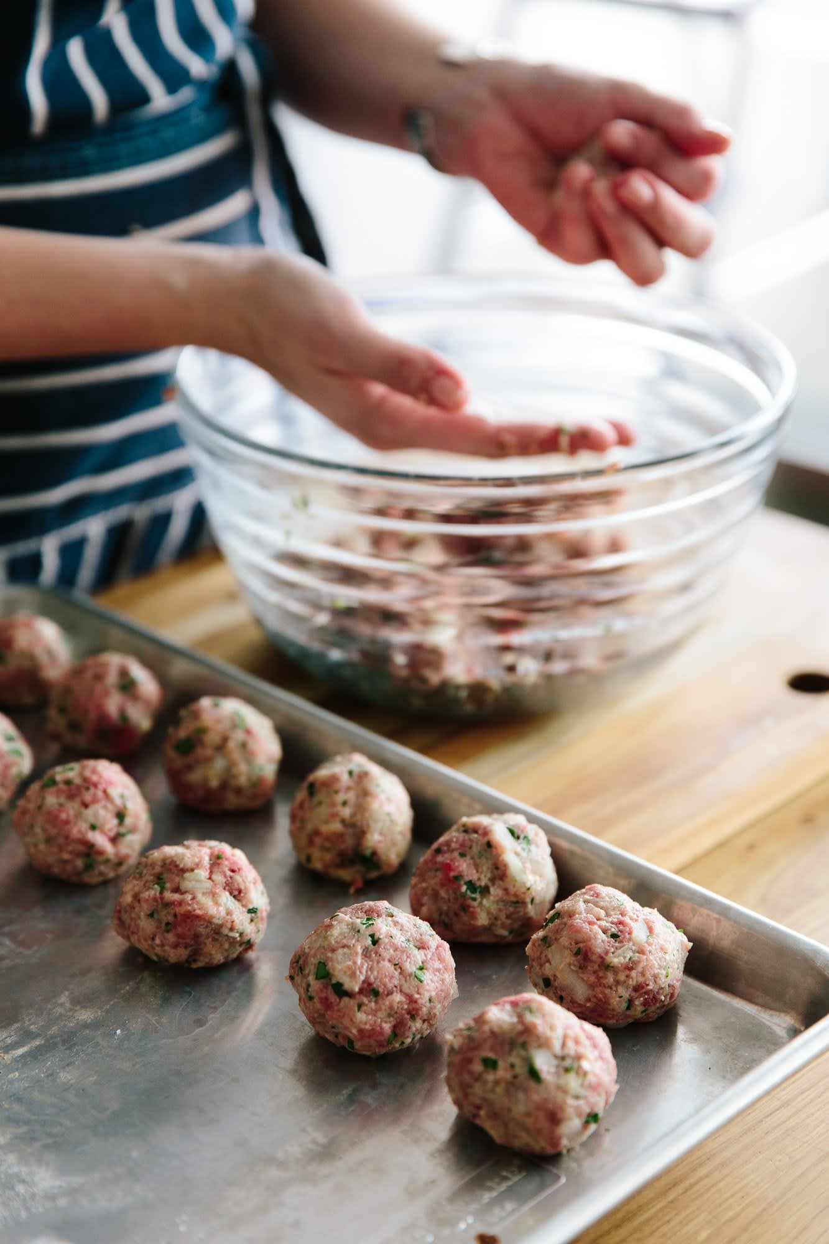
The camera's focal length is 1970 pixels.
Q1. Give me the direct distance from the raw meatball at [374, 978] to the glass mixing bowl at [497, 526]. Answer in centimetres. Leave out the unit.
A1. 17.6

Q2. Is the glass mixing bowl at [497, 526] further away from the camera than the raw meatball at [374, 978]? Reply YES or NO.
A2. YES

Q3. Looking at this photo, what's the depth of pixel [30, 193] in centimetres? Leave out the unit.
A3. 78.6

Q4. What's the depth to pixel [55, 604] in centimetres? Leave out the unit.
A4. 82.1

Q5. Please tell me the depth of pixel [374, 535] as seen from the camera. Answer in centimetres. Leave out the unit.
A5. 70.7

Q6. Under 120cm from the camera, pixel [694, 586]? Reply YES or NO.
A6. YES

